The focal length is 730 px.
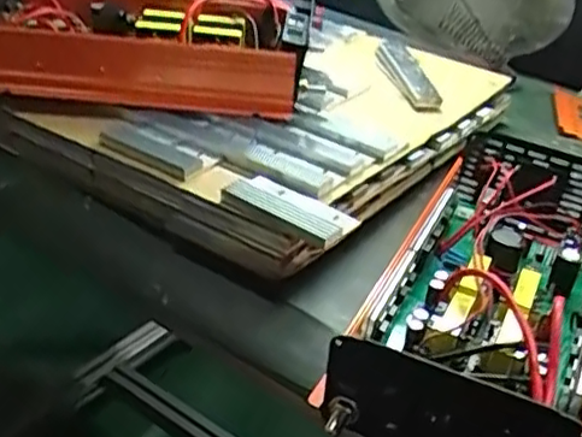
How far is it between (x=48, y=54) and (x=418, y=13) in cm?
45.2

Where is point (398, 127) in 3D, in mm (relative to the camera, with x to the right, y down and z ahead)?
(100, -85, 680)

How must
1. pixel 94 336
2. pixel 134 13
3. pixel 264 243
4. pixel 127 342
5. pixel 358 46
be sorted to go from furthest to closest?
pixel 94 336 > pixel 127 342 > pixel 358 46 > pixel 134 13 > pixel 264 243

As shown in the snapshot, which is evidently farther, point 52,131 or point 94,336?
point 94,336

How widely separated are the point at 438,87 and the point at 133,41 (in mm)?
269

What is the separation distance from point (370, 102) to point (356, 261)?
0.735 feet

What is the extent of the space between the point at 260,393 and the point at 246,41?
2.114 feet

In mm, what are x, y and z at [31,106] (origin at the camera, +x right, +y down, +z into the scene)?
(-204, -88, 586)

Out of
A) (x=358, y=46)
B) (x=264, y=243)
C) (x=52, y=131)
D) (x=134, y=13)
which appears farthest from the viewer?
(x=358, y=46)

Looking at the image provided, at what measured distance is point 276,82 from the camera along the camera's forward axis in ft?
1.925

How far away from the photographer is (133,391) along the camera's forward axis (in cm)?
116.0

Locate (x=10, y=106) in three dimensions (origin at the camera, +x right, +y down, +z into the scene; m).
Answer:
(-0.224, -0.089, 0.594)

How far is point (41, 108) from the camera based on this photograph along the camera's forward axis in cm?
58.4

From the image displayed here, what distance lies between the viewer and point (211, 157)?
539mm

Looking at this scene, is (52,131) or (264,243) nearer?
(264,243)

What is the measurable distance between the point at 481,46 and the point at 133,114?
1.245 feet

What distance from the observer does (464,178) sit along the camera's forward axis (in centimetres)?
57.5

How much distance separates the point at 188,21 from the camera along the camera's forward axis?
2.015ft

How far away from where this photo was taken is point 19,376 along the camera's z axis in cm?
146.0

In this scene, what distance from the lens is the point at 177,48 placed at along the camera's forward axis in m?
0.595

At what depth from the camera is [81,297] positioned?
1433mm

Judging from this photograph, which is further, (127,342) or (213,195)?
(127,342)

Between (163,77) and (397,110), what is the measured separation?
21.8 cm
